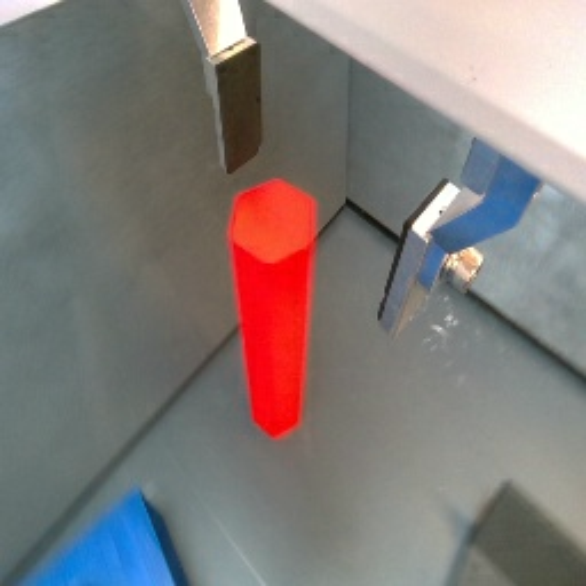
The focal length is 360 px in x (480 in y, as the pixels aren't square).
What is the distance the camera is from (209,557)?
0.767 feet

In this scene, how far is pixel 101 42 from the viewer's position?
0.245 meters

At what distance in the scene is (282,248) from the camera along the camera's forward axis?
0.500ft

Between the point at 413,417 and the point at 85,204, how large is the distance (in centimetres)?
26.6

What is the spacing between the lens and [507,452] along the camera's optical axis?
267 millimetres

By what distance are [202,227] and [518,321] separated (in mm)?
276

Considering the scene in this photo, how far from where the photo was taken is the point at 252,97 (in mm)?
133

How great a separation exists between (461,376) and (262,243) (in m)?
0.221

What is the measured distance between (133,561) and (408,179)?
32.2cm

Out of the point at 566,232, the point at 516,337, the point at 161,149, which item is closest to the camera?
the point at 161,149

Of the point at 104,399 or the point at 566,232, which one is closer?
the point at 104,399

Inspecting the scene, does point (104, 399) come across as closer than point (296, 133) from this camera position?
Yes

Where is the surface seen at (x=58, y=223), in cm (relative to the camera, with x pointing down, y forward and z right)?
(-3.6, 23.2, -14.9)

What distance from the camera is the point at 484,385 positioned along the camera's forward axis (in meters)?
0.292

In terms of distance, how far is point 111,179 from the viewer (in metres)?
0.250

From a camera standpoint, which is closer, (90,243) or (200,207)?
(90,243)

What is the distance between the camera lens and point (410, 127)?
1.145ft

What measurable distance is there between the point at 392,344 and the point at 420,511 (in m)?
0.102

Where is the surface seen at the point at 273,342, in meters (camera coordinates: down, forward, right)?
(0.018, 0.185, -0.006)

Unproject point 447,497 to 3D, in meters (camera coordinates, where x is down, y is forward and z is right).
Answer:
(0.108, 0.252, 0.115)

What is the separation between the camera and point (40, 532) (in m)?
0.229

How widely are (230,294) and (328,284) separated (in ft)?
0.308

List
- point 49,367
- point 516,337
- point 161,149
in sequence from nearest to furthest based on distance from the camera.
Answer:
point 49,367 → point 161,149 → point 516,337
